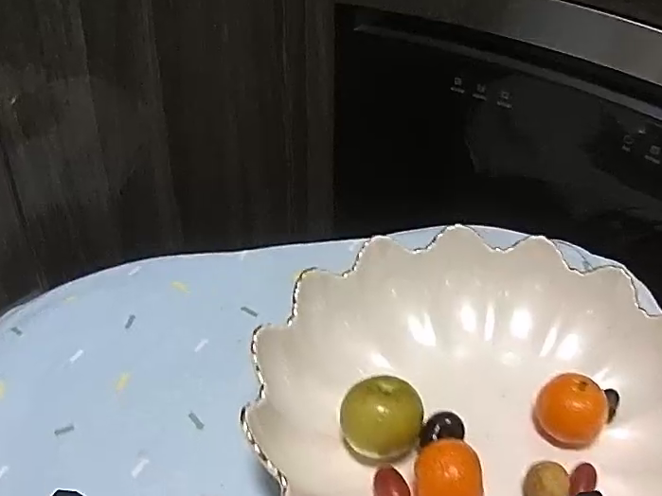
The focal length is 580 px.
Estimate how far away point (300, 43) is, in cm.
65.1
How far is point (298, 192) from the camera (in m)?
0.78
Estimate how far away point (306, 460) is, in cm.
31.2
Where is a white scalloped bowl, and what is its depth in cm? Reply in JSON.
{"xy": [477, 324], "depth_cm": 40.4}
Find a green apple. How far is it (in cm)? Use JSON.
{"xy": [383, 409], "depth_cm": 31.6}
